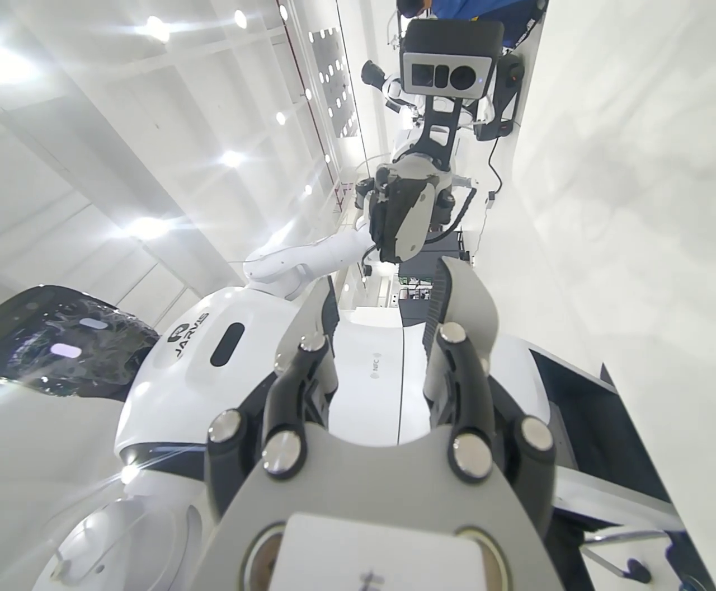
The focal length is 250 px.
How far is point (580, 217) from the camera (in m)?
0.295
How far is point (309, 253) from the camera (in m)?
0.608
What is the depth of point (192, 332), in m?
0.385
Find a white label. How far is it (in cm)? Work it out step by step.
Location: (324, 553)
Opposite edges: (279, 552), (480, 552)
Size in the image = 480 - 279 = 201 px
True size ≈ 3.7 cm
Distance = focal length * true size / size in the image = 250 * 3.7 / 201 = 4.6 cm
